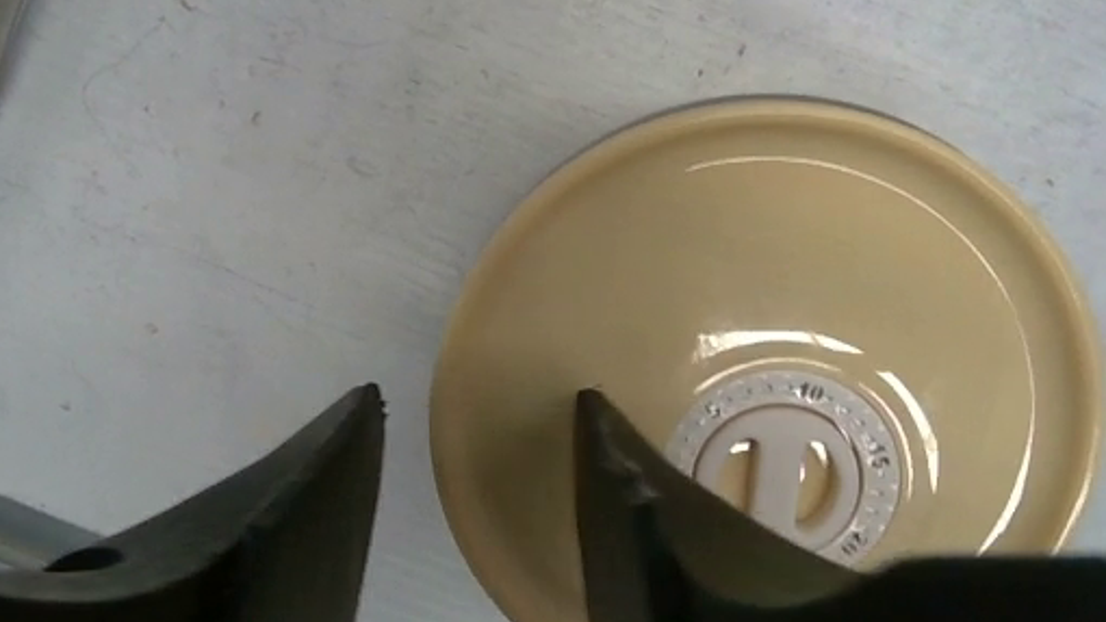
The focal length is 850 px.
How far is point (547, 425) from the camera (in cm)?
15.5
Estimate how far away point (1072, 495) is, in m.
0.145
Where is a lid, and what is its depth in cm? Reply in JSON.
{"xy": [812, 302], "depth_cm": 14.4}
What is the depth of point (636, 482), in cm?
10.0
